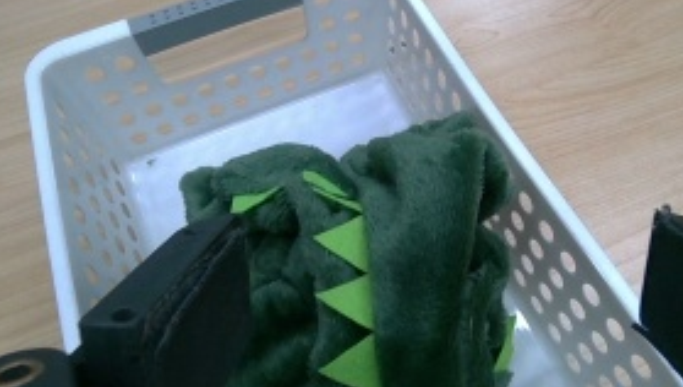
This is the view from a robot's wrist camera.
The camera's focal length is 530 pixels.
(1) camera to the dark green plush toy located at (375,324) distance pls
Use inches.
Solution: 5.5
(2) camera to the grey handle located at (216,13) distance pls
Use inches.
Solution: 10.1
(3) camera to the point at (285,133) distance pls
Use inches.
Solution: 11.9
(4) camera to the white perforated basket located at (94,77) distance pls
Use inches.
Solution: 10.1
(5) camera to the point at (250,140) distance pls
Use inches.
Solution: 11.9
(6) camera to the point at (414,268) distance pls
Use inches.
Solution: 5.5
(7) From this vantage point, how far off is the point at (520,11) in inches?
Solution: 13.3
